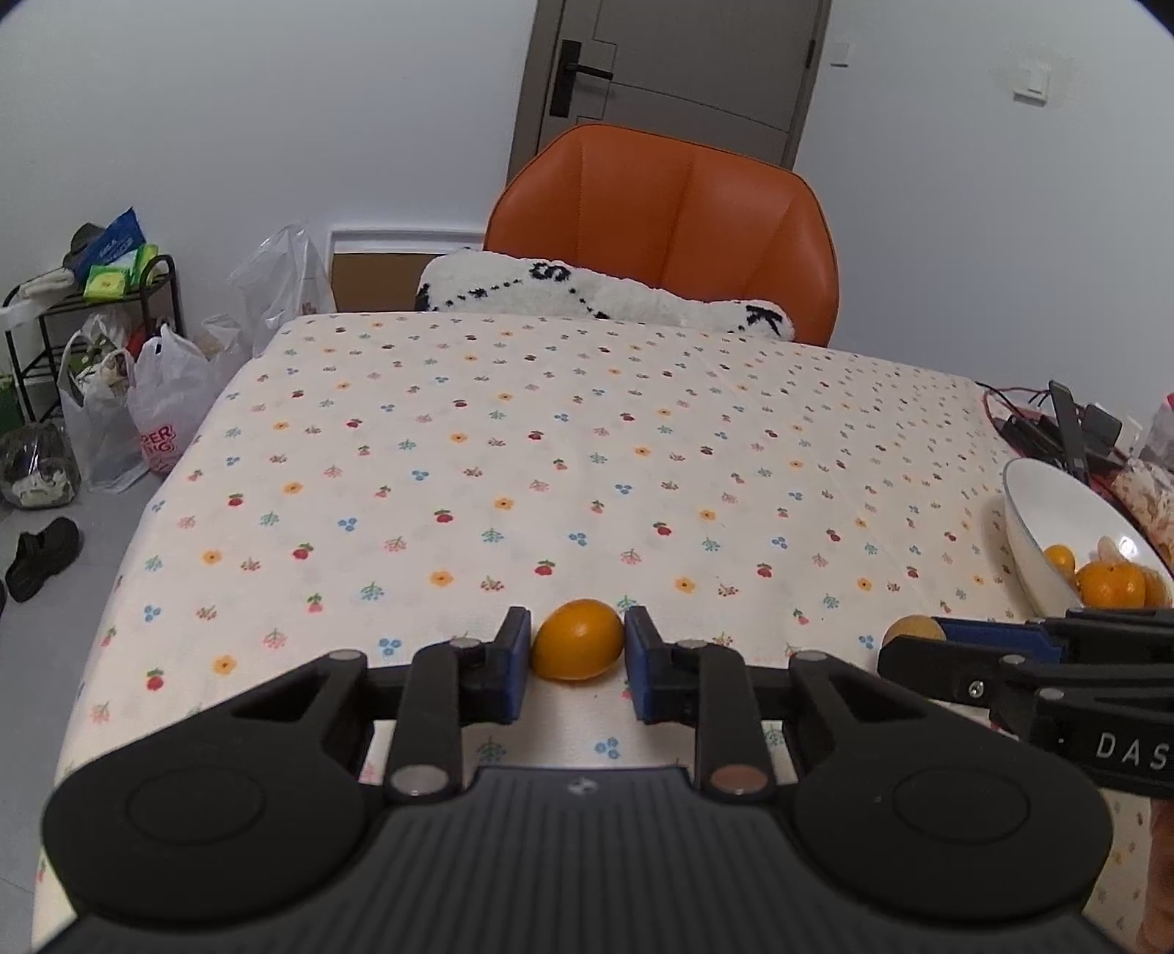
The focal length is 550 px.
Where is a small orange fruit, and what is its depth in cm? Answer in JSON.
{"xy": [580, 637], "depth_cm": 14.7}
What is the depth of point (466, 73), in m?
1.111
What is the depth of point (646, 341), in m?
0.380
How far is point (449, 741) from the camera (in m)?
0.069
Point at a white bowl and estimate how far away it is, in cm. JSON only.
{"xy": [1049, 505], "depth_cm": 27.2}
